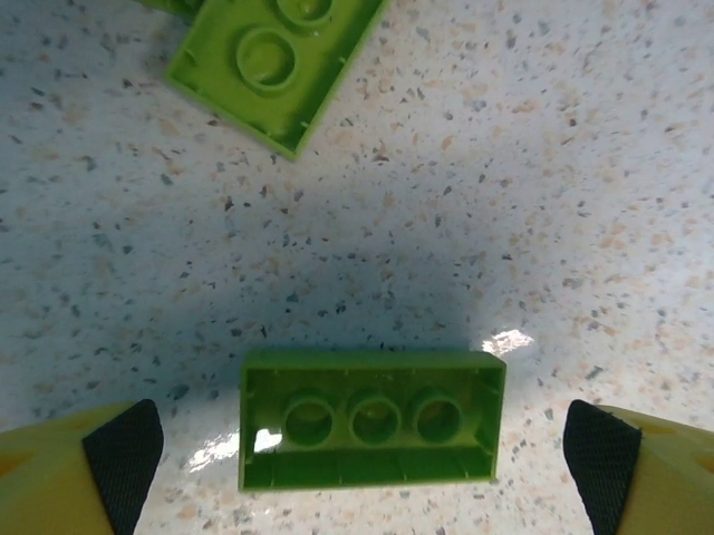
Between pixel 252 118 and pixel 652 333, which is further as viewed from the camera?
pixel 652 333

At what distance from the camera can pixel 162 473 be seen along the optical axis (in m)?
0.111

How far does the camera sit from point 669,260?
0.127 metres

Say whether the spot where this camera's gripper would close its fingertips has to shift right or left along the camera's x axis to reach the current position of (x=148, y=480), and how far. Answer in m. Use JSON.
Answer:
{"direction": "left", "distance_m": 0.045}

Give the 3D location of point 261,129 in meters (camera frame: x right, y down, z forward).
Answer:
(-0.021, -0.031, 0.097)

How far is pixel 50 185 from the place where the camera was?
0.099 m

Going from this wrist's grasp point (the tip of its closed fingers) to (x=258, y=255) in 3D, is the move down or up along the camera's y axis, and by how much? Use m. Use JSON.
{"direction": "up", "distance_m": 0.037}

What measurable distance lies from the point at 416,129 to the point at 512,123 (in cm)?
2.6

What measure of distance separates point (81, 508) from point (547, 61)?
141 mm

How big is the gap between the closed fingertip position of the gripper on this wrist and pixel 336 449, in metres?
0.022

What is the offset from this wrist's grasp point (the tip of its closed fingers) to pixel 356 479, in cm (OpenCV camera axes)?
(-0.1, 1.7, 1.2)

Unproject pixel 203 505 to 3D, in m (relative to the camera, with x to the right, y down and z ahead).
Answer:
(-0.040, 0.063, 0.113)

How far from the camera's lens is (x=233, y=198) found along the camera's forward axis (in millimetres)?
106

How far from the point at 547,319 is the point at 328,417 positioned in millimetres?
67

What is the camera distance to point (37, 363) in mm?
103

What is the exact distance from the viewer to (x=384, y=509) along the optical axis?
0.399 ft

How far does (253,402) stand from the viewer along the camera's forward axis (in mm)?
103

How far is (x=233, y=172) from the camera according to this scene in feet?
0.345

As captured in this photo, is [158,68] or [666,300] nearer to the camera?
[158,68]

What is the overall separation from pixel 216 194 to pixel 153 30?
39 mm

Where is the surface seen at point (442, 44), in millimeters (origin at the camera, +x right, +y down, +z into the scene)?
(22, -56, 109)

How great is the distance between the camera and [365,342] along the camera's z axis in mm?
115

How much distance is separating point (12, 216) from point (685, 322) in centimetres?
18.3

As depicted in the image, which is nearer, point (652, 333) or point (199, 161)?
point (199, 161)
